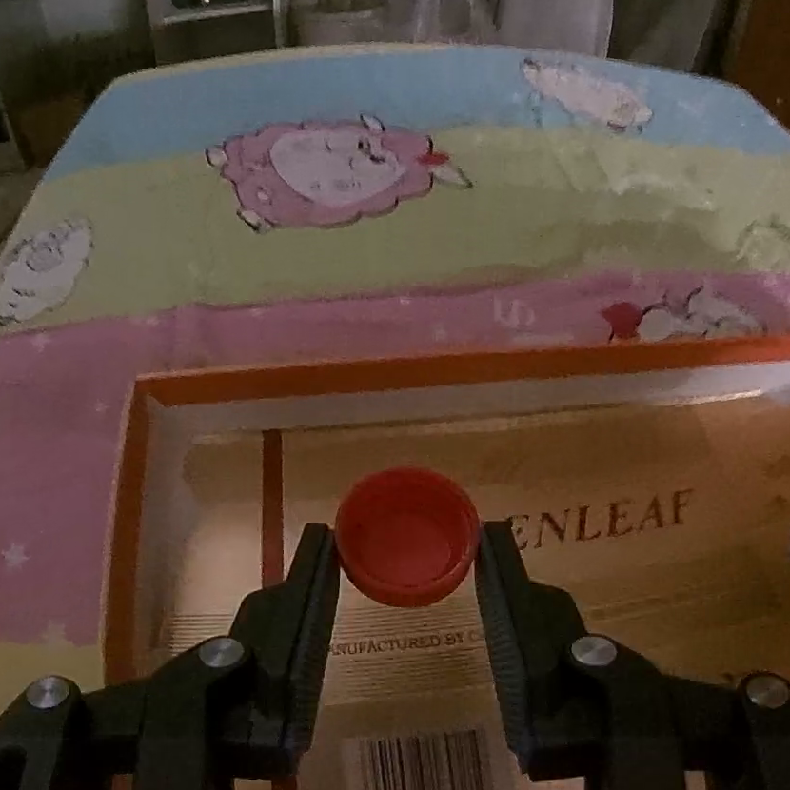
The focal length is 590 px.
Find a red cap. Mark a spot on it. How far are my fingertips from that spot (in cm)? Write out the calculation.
Where the fingertips would meet: pixel (408, 541), depth: about 13.1 cm
Red cap: pixel (407, 529), depth: about 11.7 cm
Forward = object depth - fingertip depth = 11.7 - 13.1 = -1.4 cm
Right of the fingertips: about 0.0 cm
Down from the fingertips: about -0.6 cm
Total distance = sqrt(forward^2 + right^2 + down^2) = sqrt((-1.4)^2 + 0.0^2 + (-0.6)^2) = 1.5 cm
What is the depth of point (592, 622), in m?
0.15
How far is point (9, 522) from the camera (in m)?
0.16
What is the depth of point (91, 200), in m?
0.26
